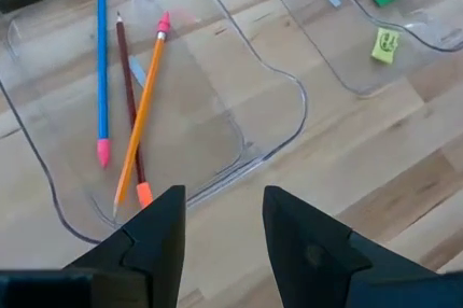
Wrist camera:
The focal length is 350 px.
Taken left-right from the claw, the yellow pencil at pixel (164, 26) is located 2in to the left.
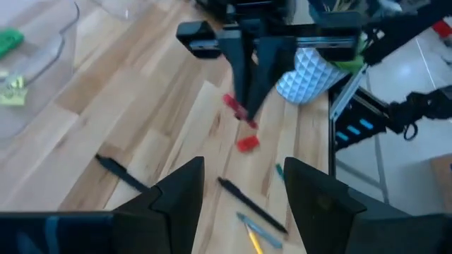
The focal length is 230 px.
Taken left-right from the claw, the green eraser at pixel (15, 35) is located 12in to the left.
